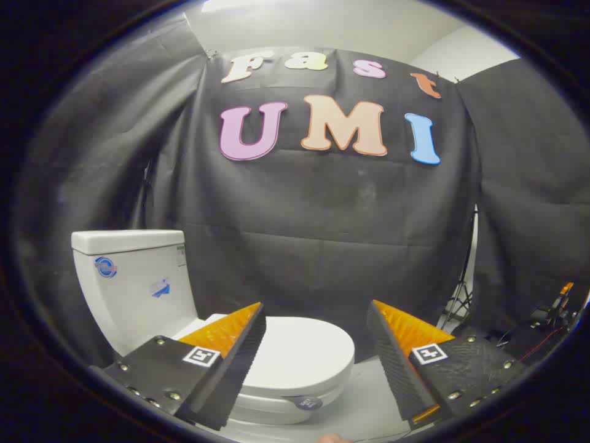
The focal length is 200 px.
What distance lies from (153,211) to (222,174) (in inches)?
14.16

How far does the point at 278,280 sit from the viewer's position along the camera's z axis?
754 millimetres

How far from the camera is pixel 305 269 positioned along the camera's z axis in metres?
0.743

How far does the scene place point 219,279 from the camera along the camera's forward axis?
0.791 metres

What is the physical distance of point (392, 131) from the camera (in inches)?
29.55

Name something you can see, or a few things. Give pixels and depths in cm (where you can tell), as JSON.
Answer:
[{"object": "pale wall", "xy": [461, 52]}, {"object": "toilet", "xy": [179, 326], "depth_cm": 44.0}, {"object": "small square marker", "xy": [201, 355]}, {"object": "lid", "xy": [302, 354]}, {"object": "tripod leg", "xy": [458, 297]}, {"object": "small dark round tag", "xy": [308, 403]}]

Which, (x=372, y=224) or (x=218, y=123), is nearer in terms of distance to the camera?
(x=372, y=224)

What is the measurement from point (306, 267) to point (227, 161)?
61.8cm

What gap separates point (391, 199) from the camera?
2.413 ft

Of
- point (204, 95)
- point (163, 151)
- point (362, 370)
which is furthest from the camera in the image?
point (204, 95)

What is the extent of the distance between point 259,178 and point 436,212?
0.762 m

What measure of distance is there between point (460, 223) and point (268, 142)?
3.148ft

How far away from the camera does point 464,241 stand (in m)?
0.691

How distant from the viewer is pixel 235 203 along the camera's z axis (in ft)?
2.637

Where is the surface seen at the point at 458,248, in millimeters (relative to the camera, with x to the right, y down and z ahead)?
(744, 134, 692)

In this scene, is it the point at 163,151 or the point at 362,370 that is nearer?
the point at 362,370

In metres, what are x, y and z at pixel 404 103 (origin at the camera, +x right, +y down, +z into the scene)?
(0.529, -0.710, 0.744)

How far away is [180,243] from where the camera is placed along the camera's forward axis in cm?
55.5
